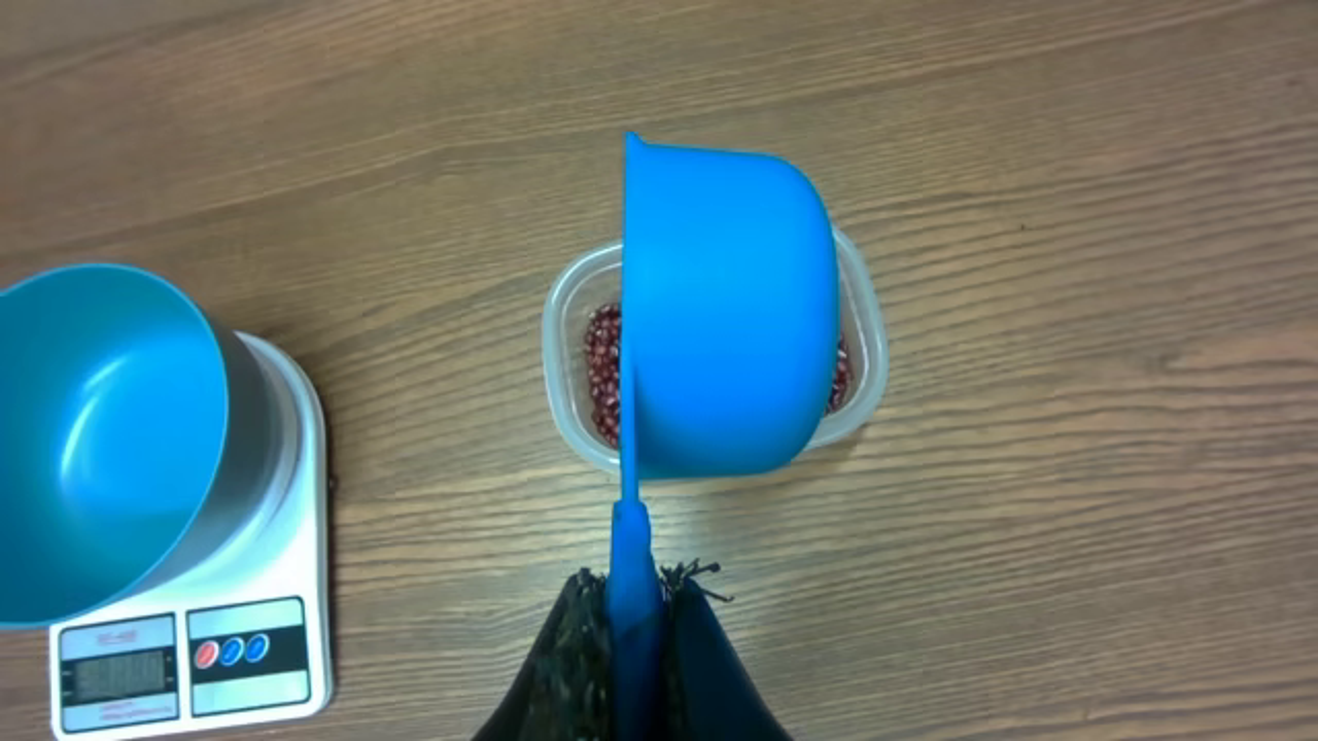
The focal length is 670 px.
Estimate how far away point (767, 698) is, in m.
0.342
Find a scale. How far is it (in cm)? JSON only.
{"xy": [198, 657], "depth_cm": 35.5}
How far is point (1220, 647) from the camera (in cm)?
32.7
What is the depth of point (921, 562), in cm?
35.1
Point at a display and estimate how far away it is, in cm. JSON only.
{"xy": [126, 676], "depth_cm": 35.7}
